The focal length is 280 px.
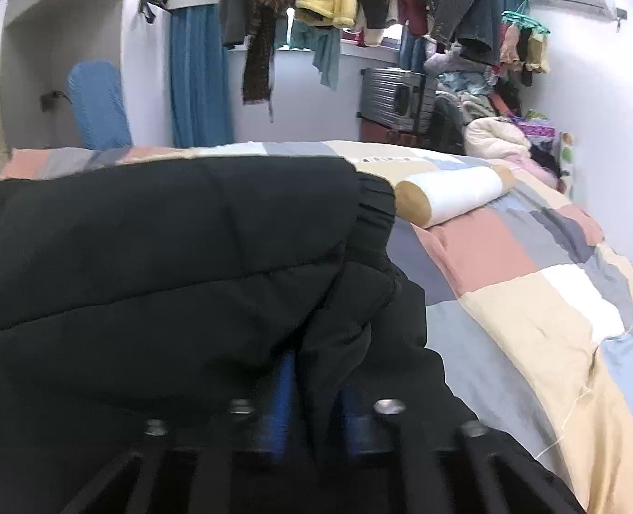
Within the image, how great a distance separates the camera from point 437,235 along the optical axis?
0.38 meters

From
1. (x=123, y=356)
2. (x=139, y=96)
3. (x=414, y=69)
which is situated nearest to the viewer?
(x=123, y=356)

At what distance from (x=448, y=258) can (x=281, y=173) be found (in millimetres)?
301

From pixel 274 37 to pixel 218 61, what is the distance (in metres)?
0.78

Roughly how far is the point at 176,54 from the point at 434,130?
176.8 cm

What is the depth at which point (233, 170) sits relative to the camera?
100 mm

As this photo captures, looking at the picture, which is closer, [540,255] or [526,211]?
[540,255]

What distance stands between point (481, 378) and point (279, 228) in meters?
0.23

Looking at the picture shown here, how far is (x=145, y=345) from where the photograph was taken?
3.45 inches

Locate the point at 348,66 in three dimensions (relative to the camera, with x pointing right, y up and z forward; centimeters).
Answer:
(23.3, 144.4, 178.6)

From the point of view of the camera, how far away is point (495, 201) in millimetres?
529

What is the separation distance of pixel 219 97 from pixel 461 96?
162.1 cm

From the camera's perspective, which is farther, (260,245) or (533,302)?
(533,302)

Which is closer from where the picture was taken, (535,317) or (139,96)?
(535,317)

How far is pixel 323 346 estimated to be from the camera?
0.11 m

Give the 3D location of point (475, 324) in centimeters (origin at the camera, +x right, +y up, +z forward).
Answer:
(16.8, -6.8, 25.9)

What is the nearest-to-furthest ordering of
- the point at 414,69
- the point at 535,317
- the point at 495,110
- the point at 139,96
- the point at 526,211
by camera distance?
1. the point at 535,317
2. the point at 526,211
3. the point at 139,96
4. the point at 495,110
5. the point at 414,69

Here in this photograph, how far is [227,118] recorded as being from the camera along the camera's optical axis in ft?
5.90

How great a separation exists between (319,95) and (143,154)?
5.426 feet

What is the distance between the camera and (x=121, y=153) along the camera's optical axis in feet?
2.09

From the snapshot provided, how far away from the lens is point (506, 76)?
130.9 cm

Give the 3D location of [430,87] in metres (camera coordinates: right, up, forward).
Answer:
(0.695, 1.059, 1.421)

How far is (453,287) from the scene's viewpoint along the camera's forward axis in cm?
30.3
